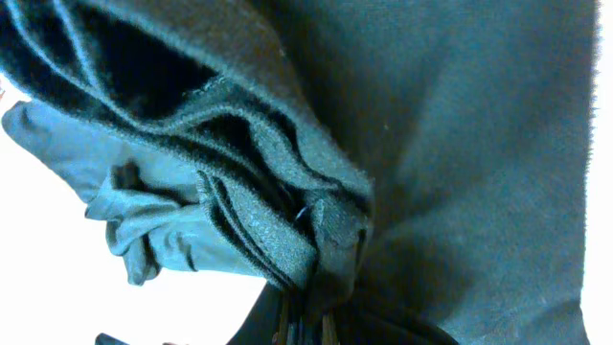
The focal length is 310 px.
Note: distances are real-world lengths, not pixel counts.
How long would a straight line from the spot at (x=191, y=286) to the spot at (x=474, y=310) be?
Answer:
31.4cm
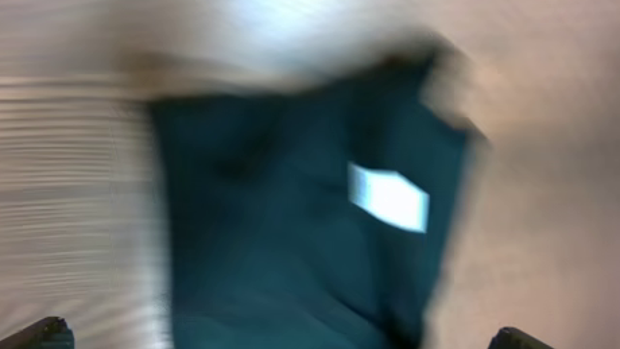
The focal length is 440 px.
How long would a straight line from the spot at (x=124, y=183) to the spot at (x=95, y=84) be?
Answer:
6.8cm
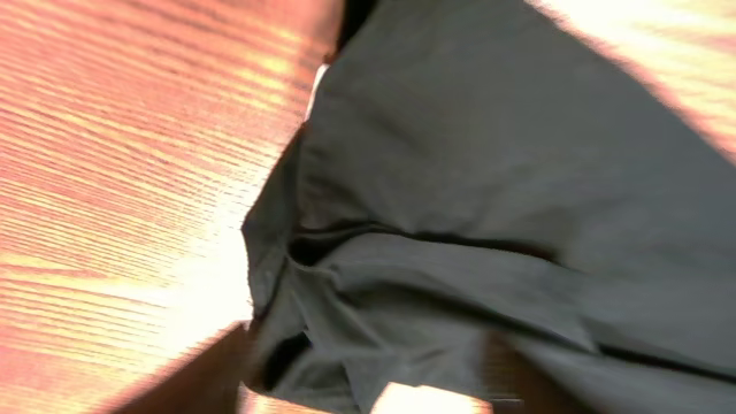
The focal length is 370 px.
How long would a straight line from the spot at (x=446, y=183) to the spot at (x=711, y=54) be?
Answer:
12.9cm
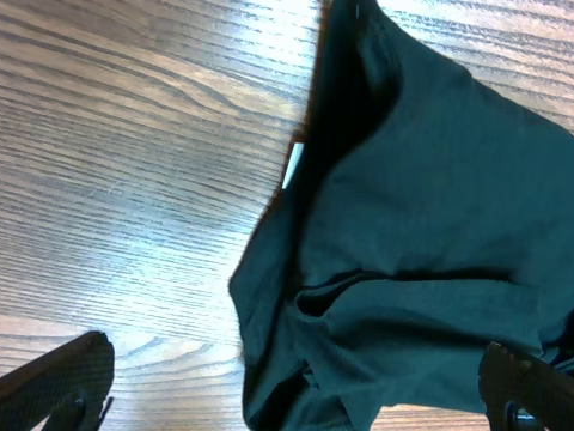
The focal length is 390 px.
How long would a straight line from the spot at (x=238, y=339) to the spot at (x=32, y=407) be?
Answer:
18.9cm
